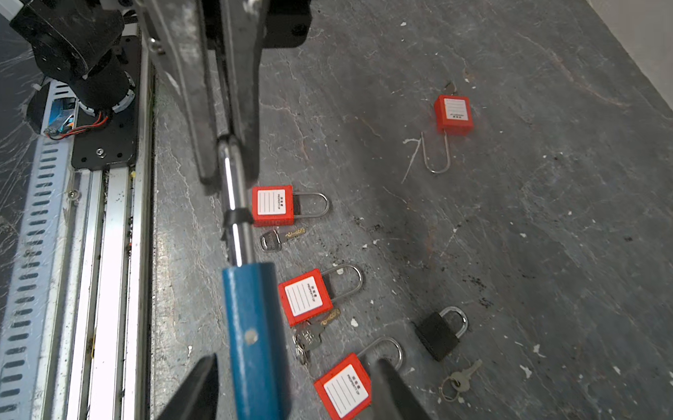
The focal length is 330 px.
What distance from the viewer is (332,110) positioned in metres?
0.436

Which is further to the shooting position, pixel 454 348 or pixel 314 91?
pixel 314 91

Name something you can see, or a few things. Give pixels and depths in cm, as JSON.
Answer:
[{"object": "blue padlock", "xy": [251, 347], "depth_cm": 7.8}, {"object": "table", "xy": [558, 195], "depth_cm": 43.7}]

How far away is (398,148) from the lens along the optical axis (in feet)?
1.408

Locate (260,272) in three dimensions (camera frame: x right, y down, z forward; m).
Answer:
(-0.020, 0.014, 0.082)

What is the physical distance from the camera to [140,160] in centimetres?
36.7

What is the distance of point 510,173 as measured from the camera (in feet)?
1.440

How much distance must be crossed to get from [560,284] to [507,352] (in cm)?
9.8

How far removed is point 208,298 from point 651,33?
0.713 metres

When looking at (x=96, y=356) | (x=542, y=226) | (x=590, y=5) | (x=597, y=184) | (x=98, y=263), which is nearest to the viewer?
(x=96, y=356)

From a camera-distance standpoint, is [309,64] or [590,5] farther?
[590,5]

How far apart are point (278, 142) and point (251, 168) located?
1.047 feet

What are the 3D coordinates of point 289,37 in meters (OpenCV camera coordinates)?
(-0.023, -0.077, 0.150)

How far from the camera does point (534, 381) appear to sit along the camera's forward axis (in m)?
0.354

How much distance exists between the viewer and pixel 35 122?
0.361 metres

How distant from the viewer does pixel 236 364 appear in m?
0.078

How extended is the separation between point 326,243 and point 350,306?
66 mm

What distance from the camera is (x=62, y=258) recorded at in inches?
12.38
